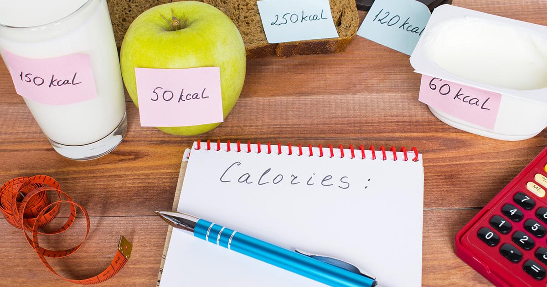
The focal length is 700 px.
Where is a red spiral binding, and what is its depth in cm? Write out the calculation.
Pixel: (321, 149)
Opposite edges: (196, 144), (418, 154)
Span in the image = √((418 − 196)² + (154 − 144)²) = 222 px
Physical span ≈ 13.7 cm
Distance = focal length × physical span ÷ span in the image = 700 × 13.7 ÷ 222 = 43.2 cm
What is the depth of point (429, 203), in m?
0.415
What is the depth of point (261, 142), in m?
0.451
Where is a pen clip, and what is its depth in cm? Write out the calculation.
Pixel: (338, 263)
Opposite edges: (295, 249), (375, 276)
Span in the image = √((375 − 295)² + (276 − 249)²) = 84 px
Physical span ≈ 4.6 cm
Distance = focal length × physical span ÷ span in the image = 700 × 4.6 ÷ 84 = 38.3 cm
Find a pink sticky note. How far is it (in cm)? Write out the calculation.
Pixel: (178, 96)
Opposite edges: (137, 96), (221, 96)
Span in the image = 221 − 137 = 84 px
Physical span ≈ 5.1 cm
Distance = focal length × physical span ÷ span in the image = 700 × 5.1 ÷ 84 = 42.5 cm
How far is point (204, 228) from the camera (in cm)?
39.1
